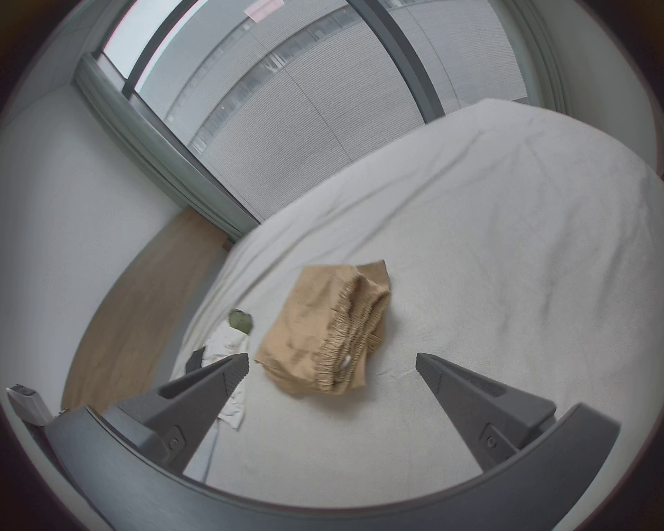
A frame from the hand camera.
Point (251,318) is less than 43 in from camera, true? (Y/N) Y
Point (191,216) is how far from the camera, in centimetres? Around 106.0 cm
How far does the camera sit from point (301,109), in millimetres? Around 802 mm
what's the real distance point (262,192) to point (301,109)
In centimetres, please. Around 59.2 cm
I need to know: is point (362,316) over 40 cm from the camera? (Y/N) N
